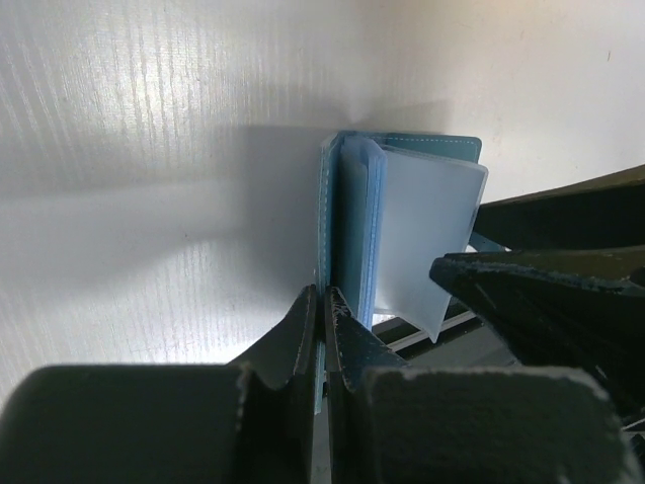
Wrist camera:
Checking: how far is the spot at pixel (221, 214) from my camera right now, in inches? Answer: The camera is 6.7 inches from the spot at pixel (221, 214).
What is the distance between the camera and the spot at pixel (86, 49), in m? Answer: Estimated at 0.126 meters.
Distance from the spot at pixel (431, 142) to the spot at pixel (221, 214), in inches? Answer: Around 4.5 inches.
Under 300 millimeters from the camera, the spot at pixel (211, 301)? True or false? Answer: True.
